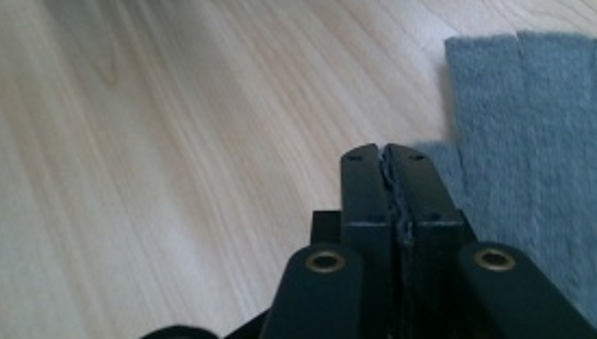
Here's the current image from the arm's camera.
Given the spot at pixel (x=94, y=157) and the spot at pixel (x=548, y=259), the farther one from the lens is the spot at pixel (x=94, y=157).
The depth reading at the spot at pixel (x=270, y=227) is 16.0 cm.
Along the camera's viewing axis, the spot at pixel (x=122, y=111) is 18.2 cm out.
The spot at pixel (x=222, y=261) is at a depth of 16.0 cm.
